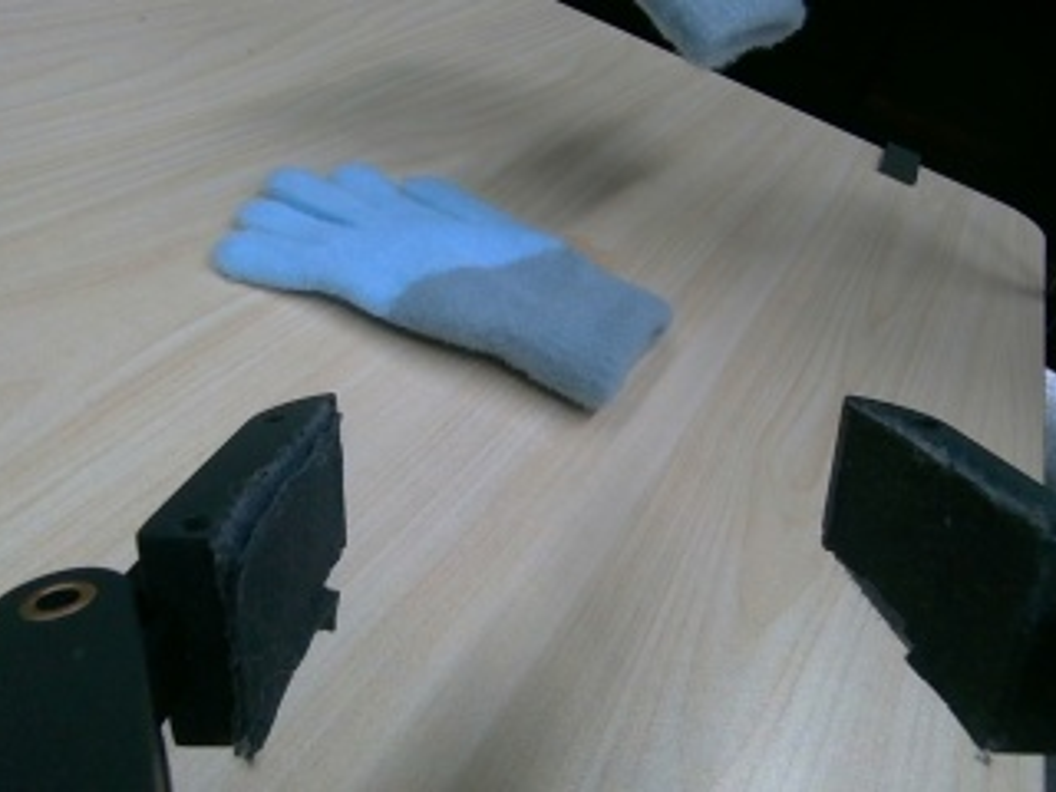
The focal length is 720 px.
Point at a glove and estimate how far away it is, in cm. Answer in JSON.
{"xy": [404, 249], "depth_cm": 21.8}
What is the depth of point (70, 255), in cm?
19.8
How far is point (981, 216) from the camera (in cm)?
37.4
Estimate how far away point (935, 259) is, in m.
0.33
